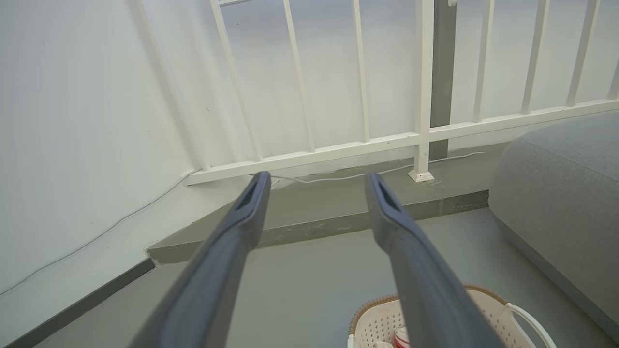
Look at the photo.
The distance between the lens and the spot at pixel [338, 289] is 62cm.
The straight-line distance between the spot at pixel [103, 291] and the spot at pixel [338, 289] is 73cm.
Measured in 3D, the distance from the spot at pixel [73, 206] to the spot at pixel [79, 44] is 43cm.
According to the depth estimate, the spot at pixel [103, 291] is 70cm from the camera.
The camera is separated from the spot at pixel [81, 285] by 66cm.
